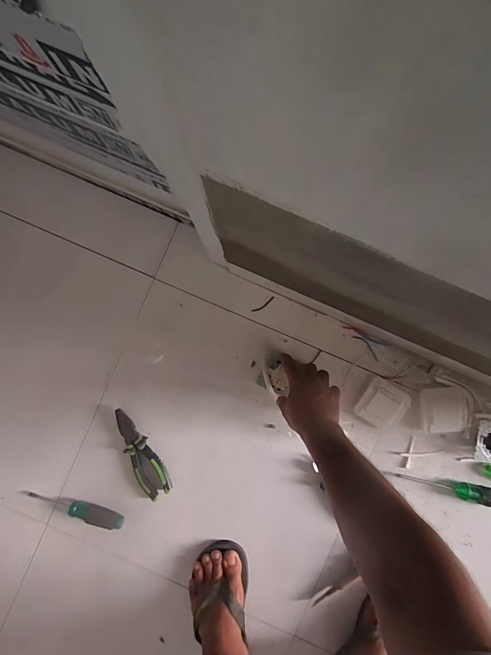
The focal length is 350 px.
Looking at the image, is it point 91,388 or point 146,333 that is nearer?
point 146,333

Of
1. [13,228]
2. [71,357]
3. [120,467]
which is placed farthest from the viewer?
[71,357]

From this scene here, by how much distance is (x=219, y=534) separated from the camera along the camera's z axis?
65.5cm

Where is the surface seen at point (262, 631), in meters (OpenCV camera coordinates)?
(0.033, 0.565, 0.657)

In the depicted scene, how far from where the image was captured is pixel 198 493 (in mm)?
657

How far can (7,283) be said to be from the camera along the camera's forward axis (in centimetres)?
73.1

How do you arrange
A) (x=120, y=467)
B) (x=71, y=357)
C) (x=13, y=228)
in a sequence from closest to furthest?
(x=120, y=467) → (x=13, y=228) → (x=71, y=357)

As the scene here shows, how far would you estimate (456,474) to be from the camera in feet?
2.162

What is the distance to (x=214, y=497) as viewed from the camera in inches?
25.94

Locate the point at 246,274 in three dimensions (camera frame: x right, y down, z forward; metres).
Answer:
(0.003, -0.098, 0.662)

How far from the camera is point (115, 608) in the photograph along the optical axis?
69.7 centimetres

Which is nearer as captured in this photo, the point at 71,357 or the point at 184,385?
the point at 184,385

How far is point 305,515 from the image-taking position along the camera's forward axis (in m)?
0.656

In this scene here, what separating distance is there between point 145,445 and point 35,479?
28.6cm

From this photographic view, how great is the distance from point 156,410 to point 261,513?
0.912 ft

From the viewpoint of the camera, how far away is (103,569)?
684 millimetres

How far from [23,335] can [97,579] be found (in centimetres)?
51.4

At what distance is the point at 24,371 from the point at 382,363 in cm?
74.1

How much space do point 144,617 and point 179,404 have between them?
0.430 m

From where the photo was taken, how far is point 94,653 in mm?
693

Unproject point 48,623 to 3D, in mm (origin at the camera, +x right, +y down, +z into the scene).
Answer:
(-380, 571, 682)

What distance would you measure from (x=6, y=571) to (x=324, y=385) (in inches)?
27.80

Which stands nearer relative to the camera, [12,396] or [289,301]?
[289,301]
